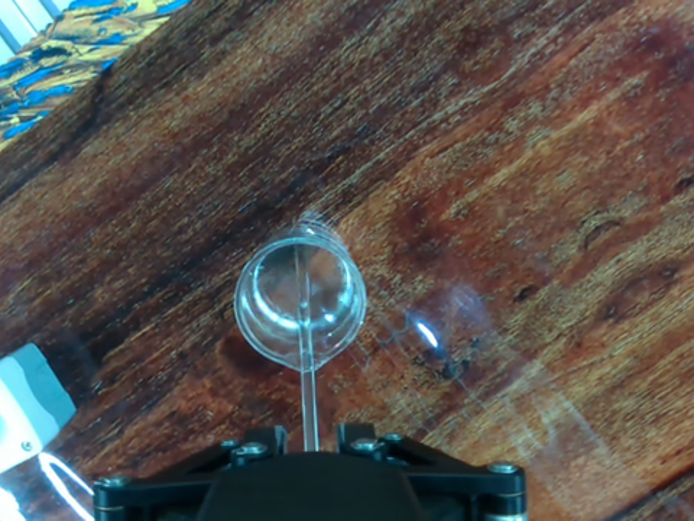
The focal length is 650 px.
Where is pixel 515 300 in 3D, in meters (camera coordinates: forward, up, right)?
(0.543, -0.033, 0.138)

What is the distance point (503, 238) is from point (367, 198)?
11.4 cm

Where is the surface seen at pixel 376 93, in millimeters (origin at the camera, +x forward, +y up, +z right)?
(511, 129, 23)

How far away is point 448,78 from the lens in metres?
0.512

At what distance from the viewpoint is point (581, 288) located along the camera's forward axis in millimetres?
544

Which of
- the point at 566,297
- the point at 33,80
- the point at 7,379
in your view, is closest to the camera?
the point at 7,379

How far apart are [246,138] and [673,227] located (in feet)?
1.143

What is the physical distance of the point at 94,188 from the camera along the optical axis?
51.0cm

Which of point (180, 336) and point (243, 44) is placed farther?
point (180, 336)

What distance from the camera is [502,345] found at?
54.8 centimetres

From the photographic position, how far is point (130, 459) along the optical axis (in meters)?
0.547

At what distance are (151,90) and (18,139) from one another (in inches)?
4.40

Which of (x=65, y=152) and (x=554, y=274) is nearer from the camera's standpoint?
(x=65, y=152)

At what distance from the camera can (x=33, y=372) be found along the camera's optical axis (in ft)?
1.646

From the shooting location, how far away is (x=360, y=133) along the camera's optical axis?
0.515 m

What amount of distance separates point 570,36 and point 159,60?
0.314 metres

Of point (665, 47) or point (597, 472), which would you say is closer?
point (665, 47)

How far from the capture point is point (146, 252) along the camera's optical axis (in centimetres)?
52.0

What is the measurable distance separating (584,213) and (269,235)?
0.253m

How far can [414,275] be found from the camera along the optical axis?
1.756ft

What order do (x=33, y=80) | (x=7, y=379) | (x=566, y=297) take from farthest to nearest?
1. (x=566, y=297)
2. (x=33, y=80)
3. (x=7, y=379)

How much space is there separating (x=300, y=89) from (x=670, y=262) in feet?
1.079

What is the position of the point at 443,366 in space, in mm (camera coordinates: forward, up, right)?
(549, -89, 80)
